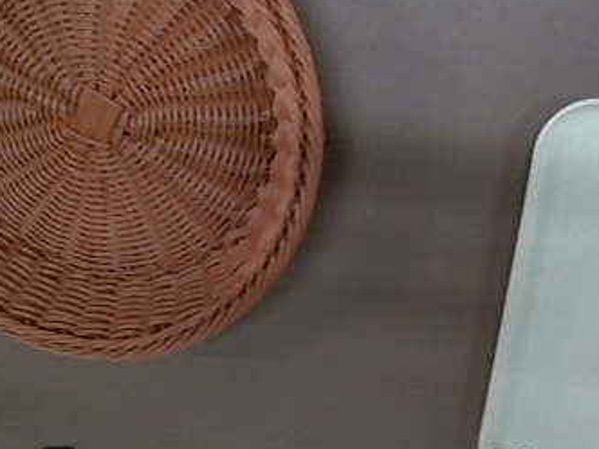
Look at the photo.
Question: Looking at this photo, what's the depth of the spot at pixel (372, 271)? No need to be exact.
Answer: The spot at pixel (372, 271) sits about 46 cm away.

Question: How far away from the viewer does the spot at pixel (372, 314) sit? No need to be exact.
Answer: Somewhere near 47 cm.

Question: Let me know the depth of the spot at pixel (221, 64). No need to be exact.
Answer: The depth is 43 cm.

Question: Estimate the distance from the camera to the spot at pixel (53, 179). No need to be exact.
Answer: About 47 cm.

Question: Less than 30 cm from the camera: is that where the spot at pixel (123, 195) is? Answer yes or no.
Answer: No

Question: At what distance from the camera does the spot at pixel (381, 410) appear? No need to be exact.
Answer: It's roughly 48 cm from the lens.

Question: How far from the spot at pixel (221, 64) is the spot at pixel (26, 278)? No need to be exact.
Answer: approx 19 cm

